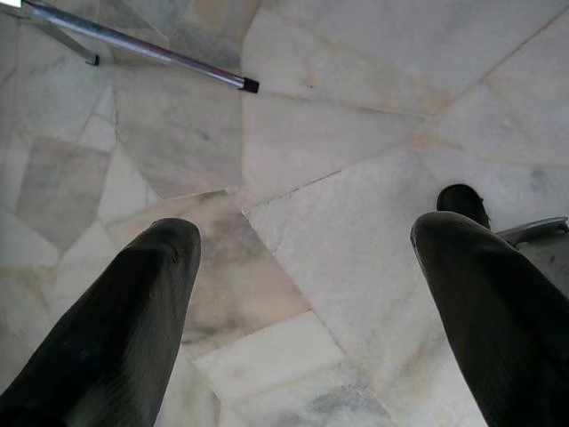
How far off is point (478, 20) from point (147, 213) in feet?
2.329

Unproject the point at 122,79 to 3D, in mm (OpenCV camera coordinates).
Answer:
(-358, -290, 774)

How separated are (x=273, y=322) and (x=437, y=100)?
496 mm

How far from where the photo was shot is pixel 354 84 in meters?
0.625

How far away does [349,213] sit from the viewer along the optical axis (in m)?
0.645

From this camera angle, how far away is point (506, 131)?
22.41 inches

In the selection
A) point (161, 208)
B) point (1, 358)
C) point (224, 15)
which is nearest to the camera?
point (224, 15)

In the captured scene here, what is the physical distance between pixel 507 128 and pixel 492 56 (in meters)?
0.115

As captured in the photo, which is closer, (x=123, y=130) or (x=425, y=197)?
(x=425, y=197)

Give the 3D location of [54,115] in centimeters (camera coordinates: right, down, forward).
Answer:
(-55.7, -23.6, 85.5)

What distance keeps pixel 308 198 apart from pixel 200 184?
0.744ft

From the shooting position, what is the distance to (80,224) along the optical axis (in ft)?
2.815

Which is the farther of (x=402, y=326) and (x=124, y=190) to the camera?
(x=124, y=190)

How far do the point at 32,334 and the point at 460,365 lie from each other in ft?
3.784

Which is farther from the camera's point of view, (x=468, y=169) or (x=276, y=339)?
(x=276, y=339)

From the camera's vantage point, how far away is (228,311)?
2.424 feet

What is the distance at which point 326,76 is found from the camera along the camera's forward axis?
0.637m

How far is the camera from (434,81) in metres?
0.592

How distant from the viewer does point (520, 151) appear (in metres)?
0.566

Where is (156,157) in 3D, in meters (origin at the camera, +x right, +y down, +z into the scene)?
(-0.280, -0.119, 0.761)

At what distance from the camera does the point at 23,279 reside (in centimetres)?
93.8

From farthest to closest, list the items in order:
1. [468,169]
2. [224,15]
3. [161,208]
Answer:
[161,208] > [224,15] > [468,169]

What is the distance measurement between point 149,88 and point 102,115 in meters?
0.142
